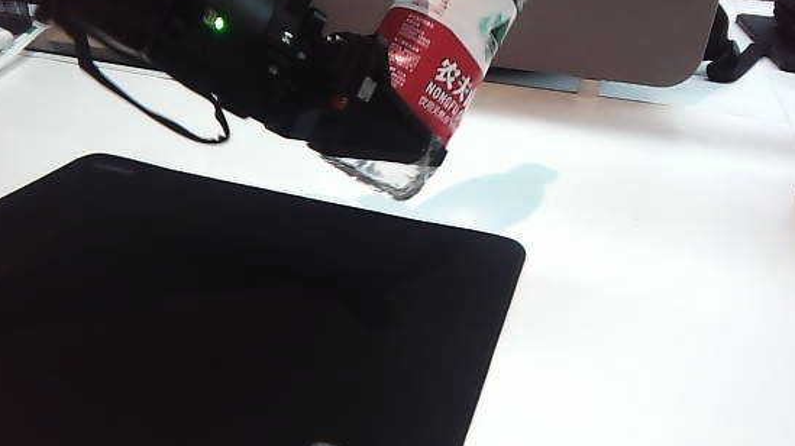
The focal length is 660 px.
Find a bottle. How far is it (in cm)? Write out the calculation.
Location: (445, 25)
Edges: (394, 3), (491, 57)
Apparent size = sqrt((491 - 394)^2 + (57 - 3)^2) = 111 px
Real size: about 6.2 cm
Distance = focal length * real size / apparent size = 660 * 6.2 / 111 = 36.9 cm
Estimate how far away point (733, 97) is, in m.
0.742
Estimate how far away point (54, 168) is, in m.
0.525
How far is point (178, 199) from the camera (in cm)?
48.1
